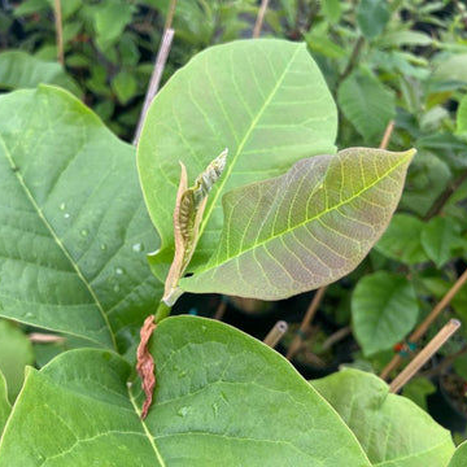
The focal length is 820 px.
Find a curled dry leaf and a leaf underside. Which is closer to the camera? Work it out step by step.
Curled dry leaf: at (145, 363), depth ≈ 37.2 cm
Leaf underside: at (304, 226), depth ≈ 32.8 cm
Compare the depths: 32.8 < 37.2
Answer: leaf underside
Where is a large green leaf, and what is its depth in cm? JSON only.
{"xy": [30, 214], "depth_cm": 41.3}
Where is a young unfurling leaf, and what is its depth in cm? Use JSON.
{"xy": [190, 221], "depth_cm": 33.6}
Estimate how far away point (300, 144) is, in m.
0.40
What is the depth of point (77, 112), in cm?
43.0
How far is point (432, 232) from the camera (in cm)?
68.9
